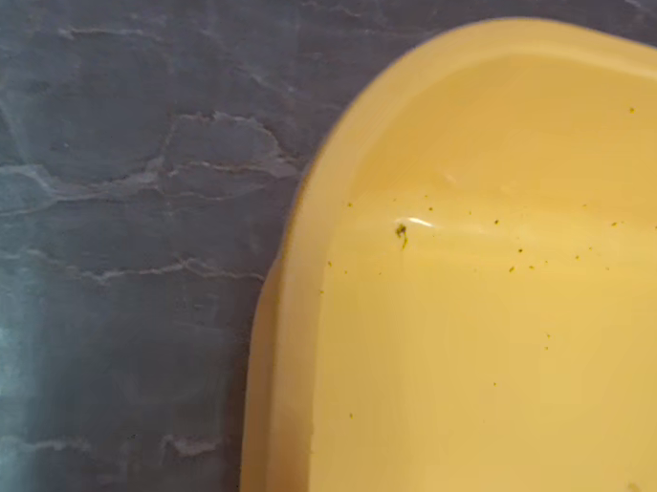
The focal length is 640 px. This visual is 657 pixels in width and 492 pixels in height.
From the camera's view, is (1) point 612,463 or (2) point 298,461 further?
(1) point 612,463

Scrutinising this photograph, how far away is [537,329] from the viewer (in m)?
0.183

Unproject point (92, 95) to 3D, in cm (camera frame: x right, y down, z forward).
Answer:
(-5.9, -3.4, 16.6)

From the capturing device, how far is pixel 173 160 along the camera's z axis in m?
0.170

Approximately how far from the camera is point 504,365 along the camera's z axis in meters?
0.177

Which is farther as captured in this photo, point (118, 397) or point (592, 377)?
point (592, 377)

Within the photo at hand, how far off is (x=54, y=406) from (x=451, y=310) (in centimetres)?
10.2

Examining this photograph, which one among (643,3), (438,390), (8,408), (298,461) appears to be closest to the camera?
(298,461)

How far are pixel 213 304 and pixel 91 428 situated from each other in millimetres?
40

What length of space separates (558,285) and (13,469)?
14.9 cm

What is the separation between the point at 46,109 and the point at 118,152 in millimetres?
19

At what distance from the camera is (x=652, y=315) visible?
0.197m

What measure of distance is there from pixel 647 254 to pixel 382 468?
0.109 metres

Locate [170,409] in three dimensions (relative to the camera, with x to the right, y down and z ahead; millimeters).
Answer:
(-38, 38, 155)

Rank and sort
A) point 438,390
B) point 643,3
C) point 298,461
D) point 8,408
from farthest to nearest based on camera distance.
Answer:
point 643,3 > point 438,390 > point 8,408 > point 298,461

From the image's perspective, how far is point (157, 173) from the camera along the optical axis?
0.167m

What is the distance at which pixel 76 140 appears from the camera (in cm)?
16.2

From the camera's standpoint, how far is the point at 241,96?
0.181 meters

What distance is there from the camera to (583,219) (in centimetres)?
18.9

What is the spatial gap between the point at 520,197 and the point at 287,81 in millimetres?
72

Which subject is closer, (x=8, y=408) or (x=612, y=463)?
(x=8, y=408)

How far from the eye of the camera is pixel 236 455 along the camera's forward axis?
0.157 metres

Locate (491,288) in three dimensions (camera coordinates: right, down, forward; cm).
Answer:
(4.6, 1.2, 18.0)
